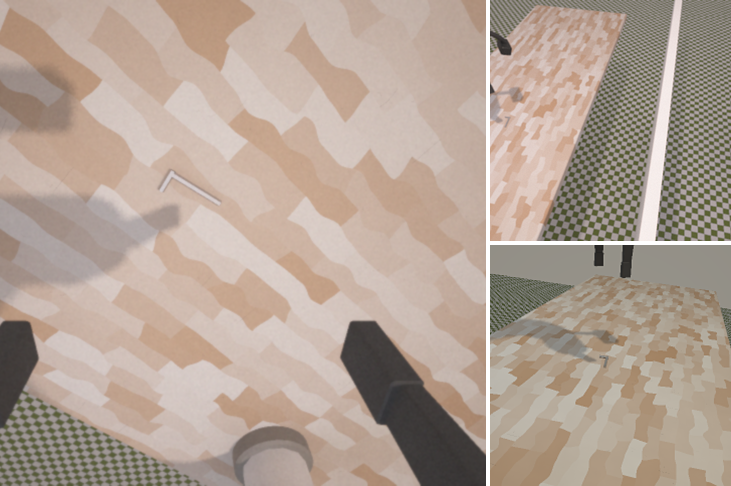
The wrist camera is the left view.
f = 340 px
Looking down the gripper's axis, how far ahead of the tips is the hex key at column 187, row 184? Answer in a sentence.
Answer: Measured along the approach axis, the fingertips are short of the hex key at column 187, row 184 by 17.3 cm.
